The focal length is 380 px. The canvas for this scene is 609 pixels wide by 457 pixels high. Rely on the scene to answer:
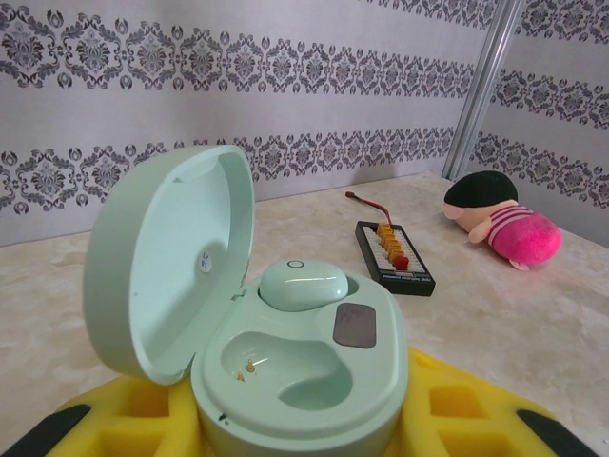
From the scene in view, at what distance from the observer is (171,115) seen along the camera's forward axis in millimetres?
460

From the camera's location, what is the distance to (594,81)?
67.1 centimetres

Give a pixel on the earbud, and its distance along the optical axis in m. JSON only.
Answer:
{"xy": [303, 284], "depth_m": 0.085}

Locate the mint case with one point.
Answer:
[314,405]

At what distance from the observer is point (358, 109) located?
25.50 inches

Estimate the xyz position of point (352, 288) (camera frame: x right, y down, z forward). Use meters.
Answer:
(0.014, 0.015, 0.096)

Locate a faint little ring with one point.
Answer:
(293, 265)

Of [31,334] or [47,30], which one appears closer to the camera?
[31,334]

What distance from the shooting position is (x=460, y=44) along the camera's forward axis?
733 millimetres

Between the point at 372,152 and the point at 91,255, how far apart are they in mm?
709

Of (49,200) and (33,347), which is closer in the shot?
(33,347)

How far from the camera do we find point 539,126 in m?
0.75

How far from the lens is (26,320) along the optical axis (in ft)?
1.06

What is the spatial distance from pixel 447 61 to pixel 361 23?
260 millimetres

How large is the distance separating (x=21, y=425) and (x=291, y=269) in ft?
0.88

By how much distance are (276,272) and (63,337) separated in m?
0.31

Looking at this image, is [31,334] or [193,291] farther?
[31,334]

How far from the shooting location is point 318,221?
0.57 m

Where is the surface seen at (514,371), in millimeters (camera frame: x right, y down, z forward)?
(203, 132, 348)

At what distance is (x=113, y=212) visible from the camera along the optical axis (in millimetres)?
54
